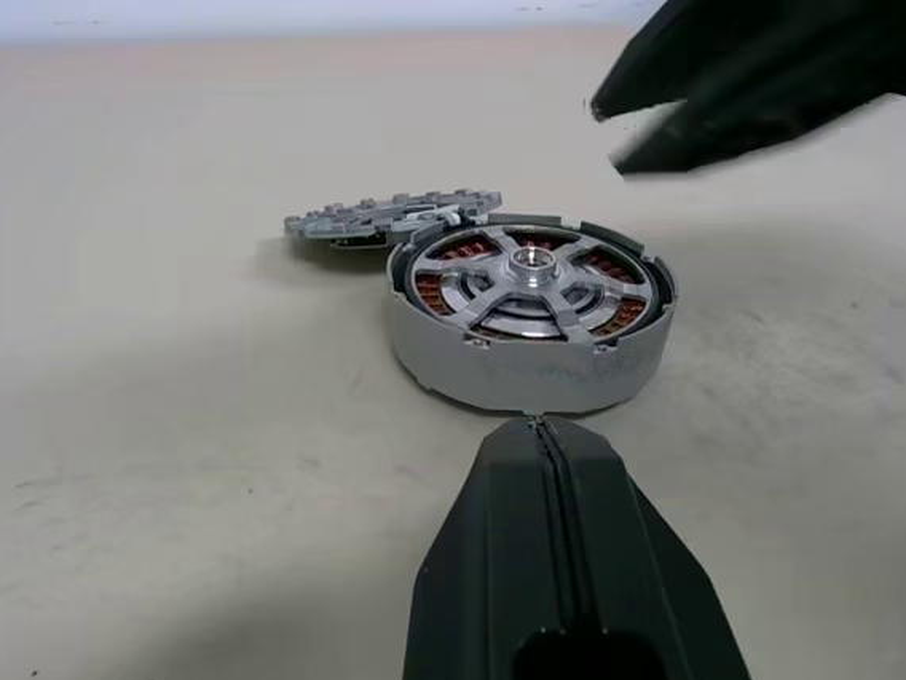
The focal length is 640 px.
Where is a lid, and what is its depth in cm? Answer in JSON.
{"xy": [391, 219], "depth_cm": 23.4}
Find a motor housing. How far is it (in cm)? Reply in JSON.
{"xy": [525, 367], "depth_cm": 17.5}
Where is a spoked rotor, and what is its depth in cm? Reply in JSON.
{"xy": [528, 283], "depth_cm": 19.6}
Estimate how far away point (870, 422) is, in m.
0.196
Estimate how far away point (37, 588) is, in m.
0.132
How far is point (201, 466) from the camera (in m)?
0.163
